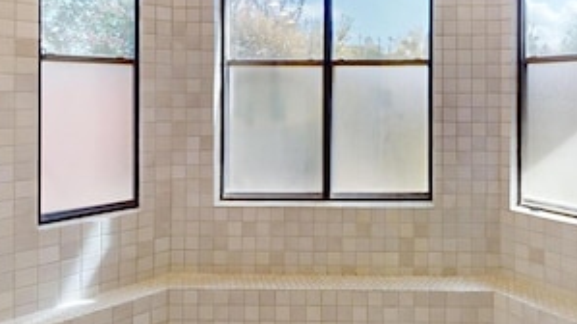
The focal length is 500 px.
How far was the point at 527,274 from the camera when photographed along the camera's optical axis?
2291 mm

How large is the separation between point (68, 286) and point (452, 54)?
6.58ft

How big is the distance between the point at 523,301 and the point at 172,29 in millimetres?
2062

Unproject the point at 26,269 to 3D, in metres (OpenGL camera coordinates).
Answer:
(-1.04, -0.41, -2.35)

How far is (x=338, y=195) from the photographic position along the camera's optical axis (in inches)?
103

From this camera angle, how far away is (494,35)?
225 centimetres

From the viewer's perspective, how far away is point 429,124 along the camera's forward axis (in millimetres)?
2469

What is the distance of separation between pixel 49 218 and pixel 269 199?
946mm

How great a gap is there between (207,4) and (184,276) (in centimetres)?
134

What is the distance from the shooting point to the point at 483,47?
228 cm

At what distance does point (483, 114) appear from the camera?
232 centimetres

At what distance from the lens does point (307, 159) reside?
2.63 metres

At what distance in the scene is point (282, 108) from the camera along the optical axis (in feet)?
8.64

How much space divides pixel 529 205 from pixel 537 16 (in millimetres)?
908

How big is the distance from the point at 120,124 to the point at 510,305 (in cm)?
197

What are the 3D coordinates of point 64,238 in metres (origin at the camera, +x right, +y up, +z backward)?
(-0.93, -0.30, -2.42)

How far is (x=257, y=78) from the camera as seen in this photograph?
2.64 m

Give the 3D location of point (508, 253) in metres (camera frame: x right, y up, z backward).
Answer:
(1.07, -0.44, -2.36)
